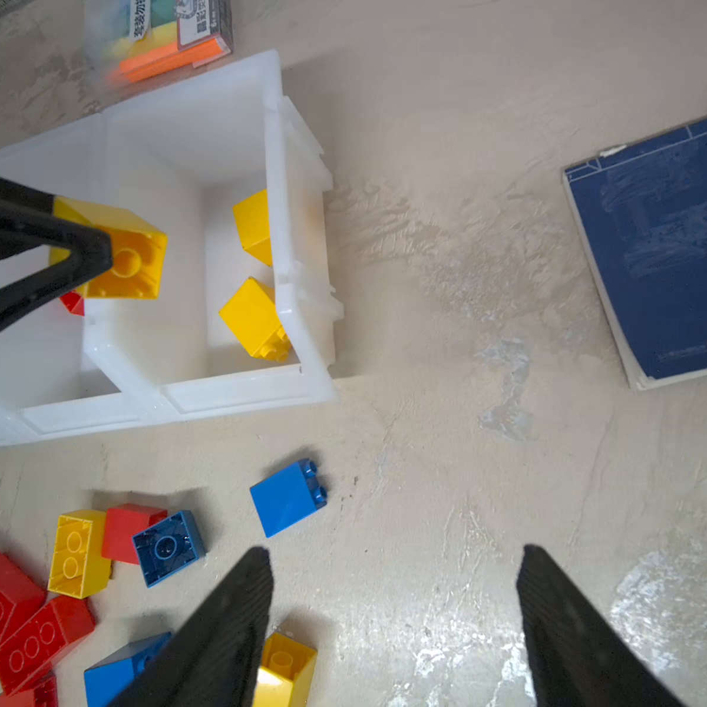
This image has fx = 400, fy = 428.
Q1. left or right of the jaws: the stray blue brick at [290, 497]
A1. left

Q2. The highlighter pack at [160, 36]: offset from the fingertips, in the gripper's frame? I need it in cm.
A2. left by 19.1 centimeters, then up by 15.6 centimeters, then forward by 34.5 centimeters

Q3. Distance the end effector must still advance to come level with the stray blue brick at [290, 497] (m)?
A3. 0.122 meters

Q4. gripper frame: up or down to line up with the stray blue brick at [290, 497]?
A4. down

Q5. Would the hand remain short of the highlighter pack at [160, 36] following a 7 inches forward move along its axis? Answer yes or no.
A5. yes

